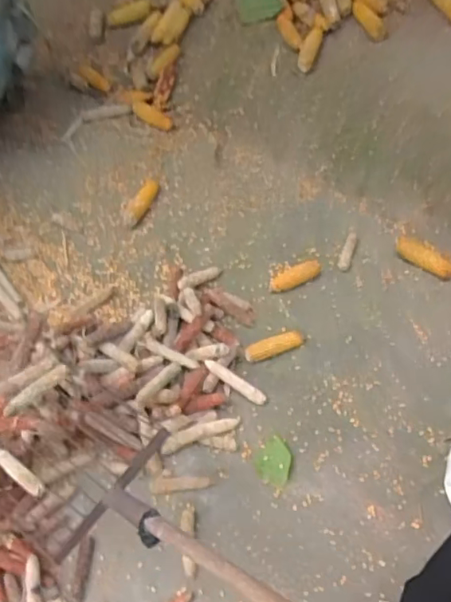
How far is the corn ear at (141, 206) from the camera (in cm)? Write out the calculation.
Opposite edges: (158, 181), (127, 225)
Actual size ≈ 15.4 cm
Size in pixels = sqrt((158 - 127)^2 + (225 - 181)^2) = 54 px
Focal length ≈ 570 px
Distance from the camera = focal length * actual size / size in pixels = 570 * 15.4 / 54 = 162.6 cm
